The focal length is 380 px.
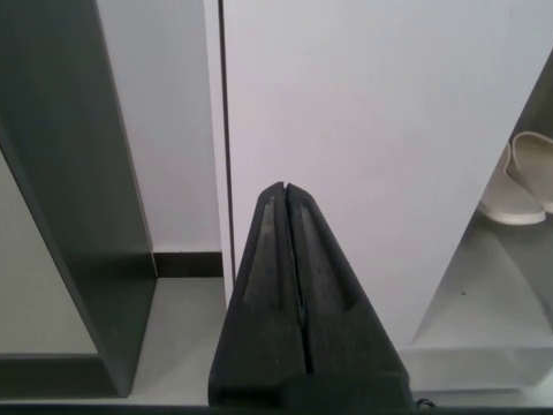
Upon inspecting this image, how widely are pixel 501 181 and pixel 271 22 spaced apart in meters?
0.377

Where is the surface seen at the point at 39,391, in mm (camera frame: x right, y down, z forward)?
(-386, 300, 601)

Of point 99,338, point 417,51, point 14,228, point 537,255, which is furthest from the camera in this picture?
point 537,255

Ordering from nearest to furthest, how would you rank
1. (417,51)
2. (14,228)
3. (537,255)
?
(417,51)
(14,228)
(537,255)

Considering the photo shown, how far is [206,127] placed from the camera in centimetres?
60.4

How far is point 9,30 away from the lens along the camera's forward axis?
0.310m

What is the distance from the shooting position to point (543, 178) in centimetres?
50.0

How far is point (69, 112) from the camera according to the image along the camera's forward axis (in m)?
0.414

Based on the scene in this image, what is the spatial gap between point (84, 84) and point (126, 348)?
403 mm

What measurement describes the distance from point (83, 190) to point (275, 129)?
0.270 metres

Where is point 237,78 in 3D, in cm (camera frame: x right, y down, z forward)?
(-2.9, -9.5, 28.4)

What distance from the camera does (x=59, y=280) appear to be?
41.9 cm

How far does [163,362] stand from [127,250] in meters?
0.222

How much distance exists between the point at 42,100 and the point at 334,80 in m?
0.276

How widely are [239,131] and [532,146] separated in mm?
431

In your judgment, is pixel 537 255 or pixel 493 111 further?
pixel 537 255

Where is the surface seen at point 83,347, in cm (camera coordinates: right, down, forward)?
(-26.4, 19.2, 50.9)

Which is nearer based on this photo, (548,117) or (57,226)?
(57,226)

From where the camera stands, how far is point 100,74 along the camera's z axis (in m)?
0.500

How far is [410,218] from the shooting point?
39.1 centimetres

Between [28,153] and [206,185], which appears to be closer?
[28,153]

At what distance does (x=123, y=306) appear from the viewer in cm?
58.9

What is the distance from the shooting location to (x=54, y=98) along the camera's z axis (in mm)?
382
